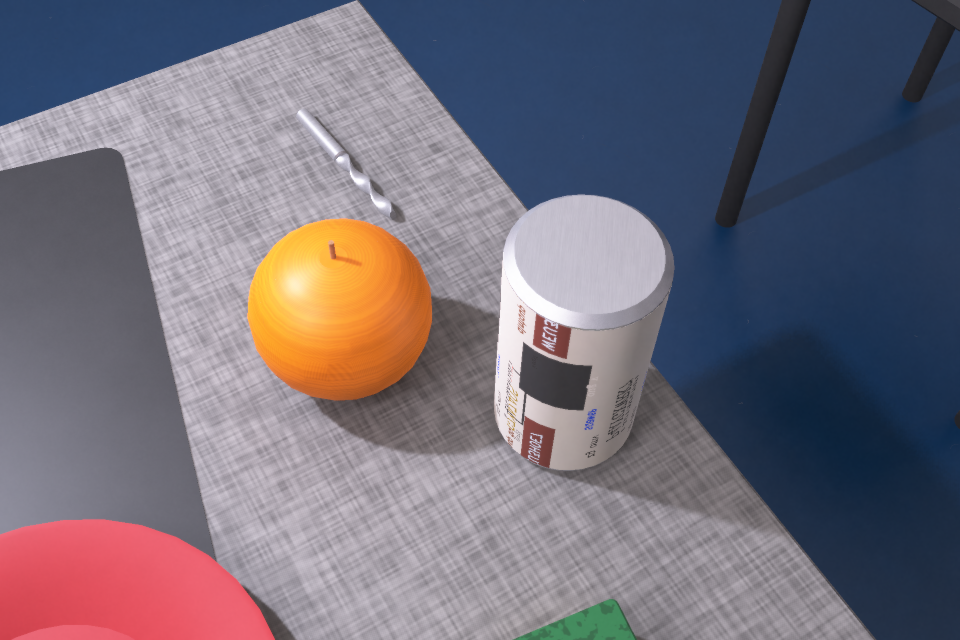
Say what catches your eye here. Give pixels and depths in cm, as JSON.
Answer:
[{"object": "can", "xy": [577, 328], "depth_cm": 39.2}]

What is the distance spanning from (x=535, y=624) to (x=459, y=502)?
0.212 ft

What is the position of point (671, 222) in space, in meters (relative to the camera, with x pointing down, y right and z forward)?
(-0.126, 0.247, 1.374)

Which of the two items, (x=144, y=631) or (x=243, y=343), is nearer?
(x=144, y=631)

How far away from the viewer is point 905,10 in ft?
5.34

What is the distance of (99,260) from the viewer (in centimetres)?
55.3

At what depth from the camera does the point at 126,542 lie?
0.45 m

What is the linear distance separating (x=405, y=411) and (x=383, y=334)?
6.1cm

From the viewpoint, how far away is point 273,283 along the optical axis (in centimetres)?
46.0

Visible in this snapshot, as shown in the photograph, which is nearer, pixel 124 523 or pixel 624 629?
pixel 624 629

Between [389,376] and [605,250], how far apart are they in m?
0.12

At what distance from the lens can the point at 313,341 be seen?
0.45 metres

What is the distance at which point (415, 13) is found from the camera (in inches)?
62.97

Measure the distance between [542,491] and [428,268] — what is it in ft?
0.45

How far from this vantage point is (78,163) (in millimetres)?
591

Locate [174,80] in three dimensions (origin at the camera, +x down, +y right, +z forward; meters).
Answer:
(-0.142, -0.181, 0.632)

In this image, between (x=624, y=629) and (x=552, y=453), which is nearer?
(x=624, y=629)

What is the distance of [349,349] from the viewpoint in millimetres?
454
